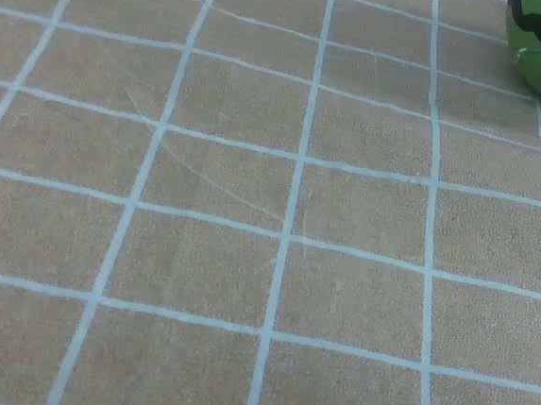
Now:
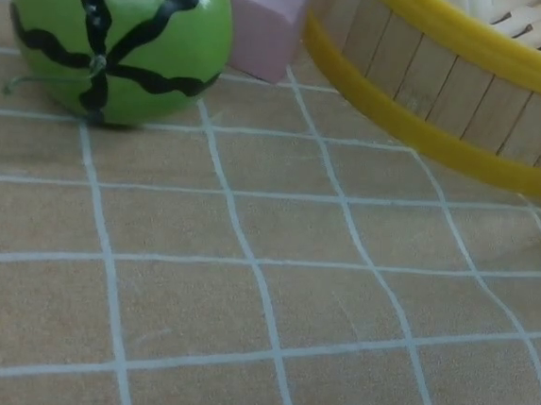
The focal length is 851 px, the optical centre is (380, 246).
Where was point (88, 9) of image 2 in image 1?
out of view
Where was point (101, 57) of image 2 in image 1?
out of view
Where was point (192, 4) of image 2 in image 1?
out of view
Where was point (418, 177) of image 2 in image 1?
out of view
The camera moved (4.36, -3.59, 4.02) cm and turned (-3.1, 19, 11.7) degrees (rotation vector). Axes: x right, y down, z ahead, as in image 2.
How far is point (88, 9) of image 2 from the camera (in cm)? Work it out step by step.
Same point in image 1: out of view, so can't triangulate
Depth ≈ 29.2 cm
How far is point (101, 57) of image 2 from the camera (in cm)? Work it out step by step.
Same point in image 1: out of view, so can't triangulate
Depth ≈ 30.0 cm
